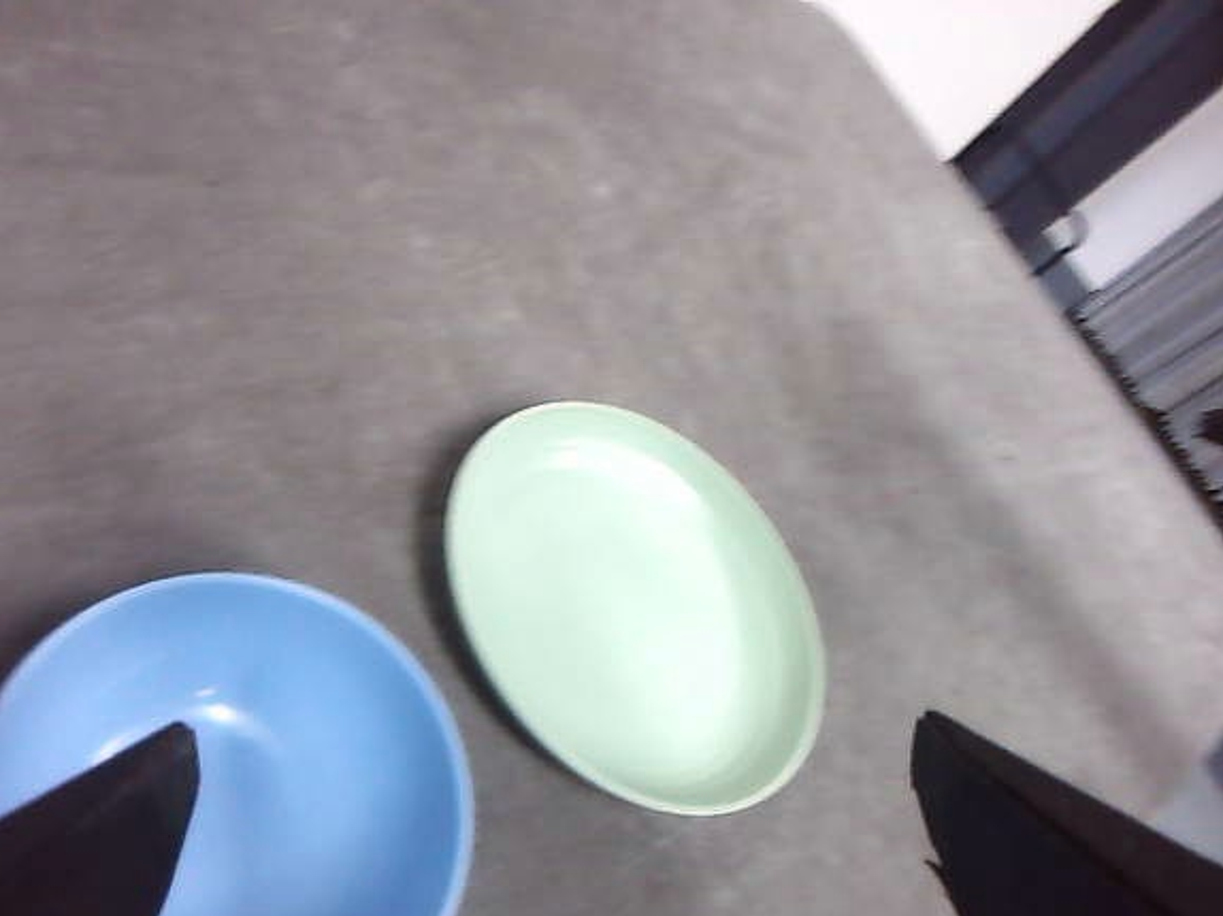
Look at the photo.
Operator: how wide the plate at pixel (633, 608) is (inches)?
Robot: 7.9
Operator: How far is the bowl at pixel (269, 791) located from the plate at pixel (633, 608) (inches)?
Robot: 7.6
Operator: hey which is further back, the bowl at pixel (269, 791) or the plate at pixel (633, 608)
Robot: plate
